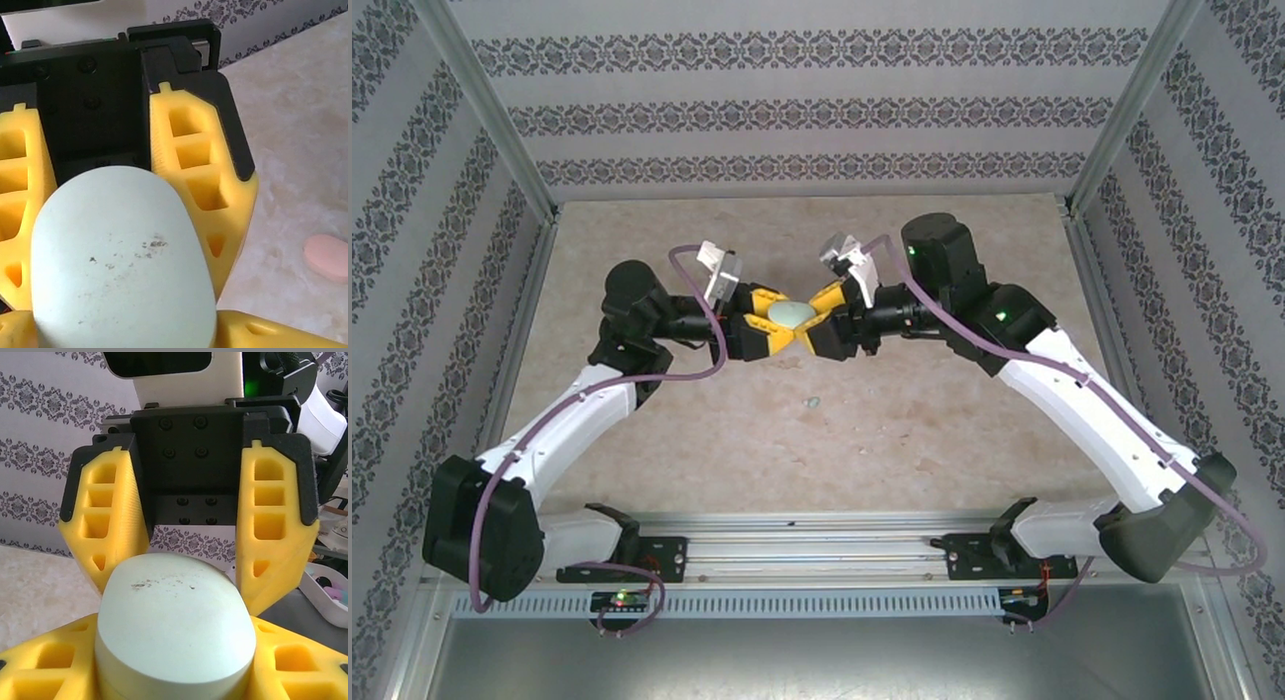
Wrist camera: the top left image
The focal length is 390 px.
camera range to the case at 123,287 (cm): 8
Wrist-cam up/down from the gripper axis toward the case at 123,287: up
